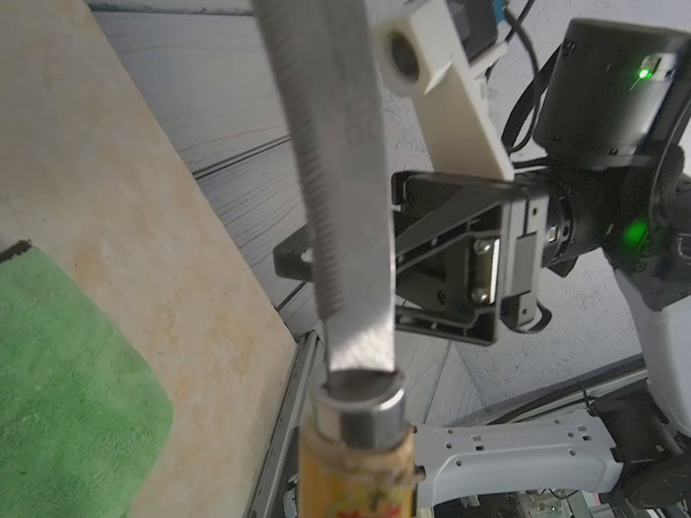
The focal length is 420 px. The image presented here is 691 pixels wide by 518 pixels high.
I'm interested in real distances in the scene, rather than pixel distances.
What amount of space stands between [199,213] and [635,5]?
57.2cm

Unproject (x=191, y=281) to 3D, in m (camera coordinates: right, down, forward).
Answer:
(-0.171, 0.025, 0.466)

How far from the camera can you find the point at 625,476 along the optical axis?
0.418 metres

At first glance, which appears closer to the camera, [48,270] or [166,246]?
[48,270]

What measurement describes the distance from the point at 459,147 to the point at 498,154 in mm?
19

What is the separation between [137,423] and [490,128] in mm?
258

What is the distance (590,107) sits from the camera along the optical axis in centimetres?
22.7

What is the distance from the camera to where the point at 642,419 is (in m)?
0.412

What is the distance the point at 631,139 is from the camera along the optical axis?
0.227 meters

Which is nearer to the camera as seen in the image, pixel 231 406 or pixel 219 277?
pixel 231 406

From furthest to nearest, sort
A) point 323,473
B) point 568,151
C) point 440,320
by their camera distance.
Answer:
point 568,151 > point 440,320 > point 323,473

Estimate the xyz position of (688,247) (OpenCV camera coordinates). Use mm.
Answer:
(201, -6, 252)

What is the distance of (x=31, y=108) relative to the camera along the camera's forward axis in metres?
0.358

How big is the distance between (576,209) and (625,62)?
7.3cm

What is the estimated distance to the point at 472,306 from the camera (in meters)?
0.191

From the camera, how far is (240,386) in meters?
0.470

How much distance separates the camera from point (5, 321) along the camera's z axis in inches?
8.61

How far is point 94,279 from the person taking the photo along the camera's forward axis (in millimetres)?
341

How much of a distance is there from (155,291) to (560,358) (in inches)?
25.09

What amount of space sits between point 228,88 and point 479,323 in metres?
0.509

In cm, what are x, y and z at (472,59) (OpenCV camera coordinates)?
(5.6, -8.2, 19.7)

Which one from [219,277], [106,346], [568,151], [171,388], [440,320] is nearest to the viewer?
[440,320]

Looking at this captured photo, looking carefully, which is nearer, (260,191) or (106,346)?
(106,346)
